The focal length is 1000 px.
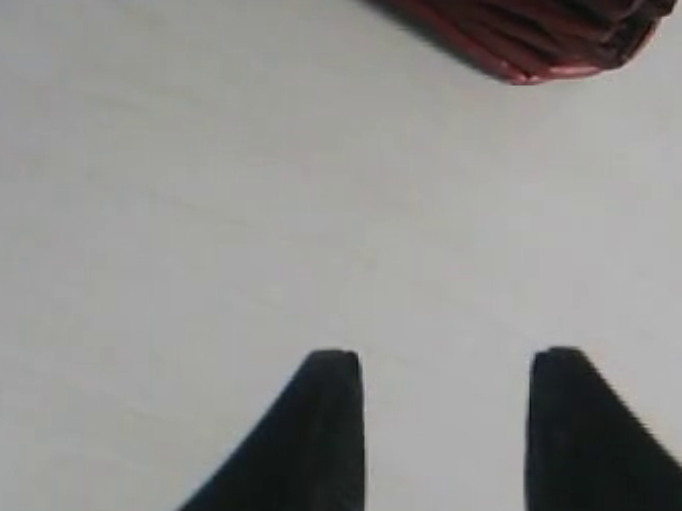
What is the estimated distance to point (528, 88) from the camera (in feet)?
0.94

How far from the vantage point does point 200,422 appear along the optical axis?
0.804 ft

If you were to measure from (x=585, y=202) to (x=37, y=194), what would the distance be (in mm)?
146

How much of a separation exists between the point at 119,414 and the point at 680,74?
19.0 cm

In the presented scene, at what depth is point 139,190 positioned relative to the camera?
0.25m

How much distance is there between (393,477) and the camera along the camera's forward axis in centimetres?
25.4

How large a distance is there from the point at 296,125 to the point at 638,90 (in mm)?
108

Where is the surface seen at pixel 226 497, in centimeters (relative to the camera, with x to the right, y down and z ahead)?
(-0.9, 2.0, 8.7)

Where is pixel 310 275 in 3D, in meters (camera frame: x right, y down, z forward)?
(-0.008, 0.005, 0.259)

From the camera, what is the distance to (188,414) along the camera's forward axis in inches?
9.64

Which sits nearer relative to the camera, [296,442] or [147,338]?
[296,442]

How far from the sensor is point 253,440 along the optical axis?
0.10m

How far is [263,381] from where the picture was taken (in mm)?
251

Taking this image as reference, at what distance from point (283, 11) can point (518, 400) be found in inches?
4.79

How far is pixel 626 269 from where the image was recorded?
11.08 inches

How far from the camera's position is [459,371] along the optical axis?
0.26 meters

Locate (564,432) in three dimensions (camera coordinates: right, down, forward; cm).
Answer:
(2.1, 1.7, 9.6)

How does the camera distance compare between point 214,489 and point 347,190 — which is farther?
point 347,190

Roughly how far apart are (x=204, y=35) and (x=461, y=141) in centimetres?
7.5
